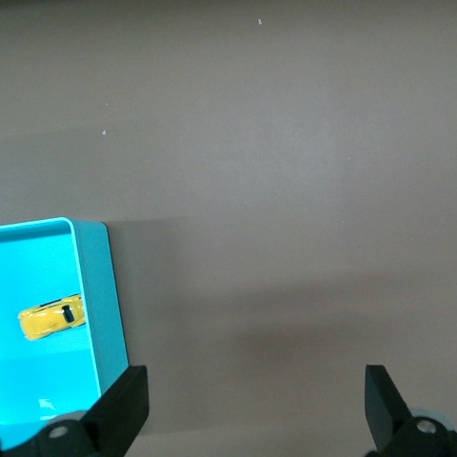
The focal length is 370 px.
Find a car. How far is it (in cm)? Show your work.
Location: (54, 316)
Edges: (48, 303), (57, 331)
Span in pixels = sqrt((57 - 48)^2 + (331 - 303)^2) = 29 px
Real span: about 4.4 cm
Distance from the camera = focal length * real span / span in pixels = 370 * 4.4 / 29 = 56.1 cm
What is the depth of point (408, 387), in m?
0.56
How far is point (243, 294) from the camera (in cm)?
56.0
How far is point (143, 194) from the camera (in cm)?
55.3
